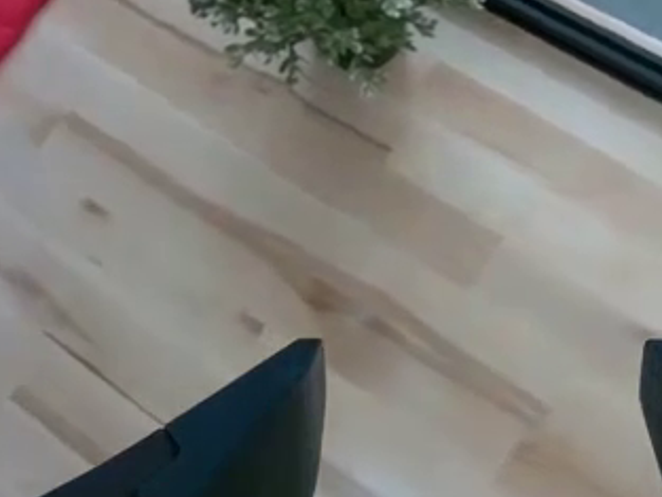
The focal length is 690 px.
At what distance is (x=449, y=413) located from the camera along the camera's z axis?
0.415 meters

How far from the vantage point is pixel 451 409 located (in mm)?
416

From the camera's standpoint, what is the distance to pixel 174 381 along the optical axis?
458mm

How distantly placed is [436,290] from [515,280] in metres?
0.051

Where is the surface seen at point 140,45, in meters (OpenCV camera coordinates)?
(-0.141, -0.153, 0.546)

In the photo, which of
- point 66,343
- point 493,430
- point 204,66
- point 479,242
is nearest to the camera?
point 493,430

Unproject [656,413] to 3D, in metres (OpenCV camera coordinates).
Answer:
(0.048, 0.024, 0.095)

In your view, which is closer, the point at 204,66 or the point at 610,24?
the point at 610,24

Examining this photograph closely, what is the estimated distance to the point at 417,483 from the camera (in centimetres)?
40.6

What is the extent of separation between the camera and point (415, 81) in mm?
489

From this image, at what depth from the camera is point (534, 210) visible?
443 millimetres

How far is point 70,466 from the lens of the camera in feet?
1.491

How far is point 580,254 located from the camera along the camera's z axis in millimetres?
428

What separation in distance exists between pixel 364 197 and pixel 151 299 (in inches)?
6.18

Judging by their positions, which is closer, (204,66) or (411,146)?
(411,146)

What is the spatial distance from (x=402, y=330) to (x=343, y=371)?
0.045 meters

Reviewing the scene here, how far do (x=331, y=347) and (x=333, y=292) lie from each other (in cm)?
3.6

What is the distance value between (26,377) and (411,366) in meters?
0.252

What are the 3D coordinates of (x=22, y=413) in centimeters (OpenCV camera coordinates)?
(-19.5, 10.6, 47.2)

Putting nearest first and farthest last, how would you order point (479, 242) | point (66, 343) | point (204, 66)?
point (479, 242)
point (66, 343)
point (204, 66)

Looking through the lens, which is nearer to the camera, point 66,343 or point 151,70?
point 66,343

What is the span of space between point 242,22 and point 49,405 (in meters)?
0.302

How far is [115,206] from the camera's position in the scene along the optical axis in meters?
0.507
